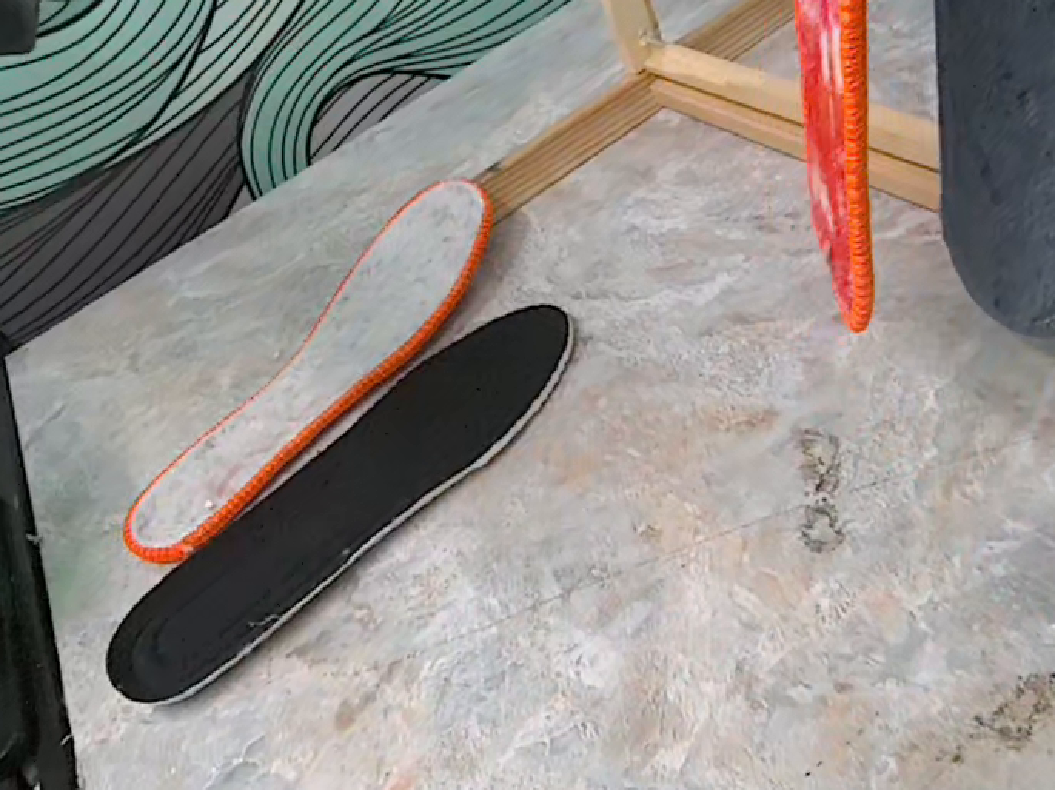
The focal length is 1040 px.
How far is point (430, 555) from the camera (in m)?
0.419
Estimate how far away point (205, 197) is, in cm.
77.7
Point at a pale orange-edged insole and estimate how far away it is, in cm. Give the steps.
Pixel: (325, 368)
Edges: (155, 561), (486, 200)
Size in pixels = sqrt((486 - 155)^2 + (561 - 200)^2) = 490 px
Actual size ≈ 24.9 cm
Distance = focal length * actual size / size in pixels = 1040 * 24.9 / 490 = 52.8 cm
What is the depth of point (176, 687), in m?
0.402
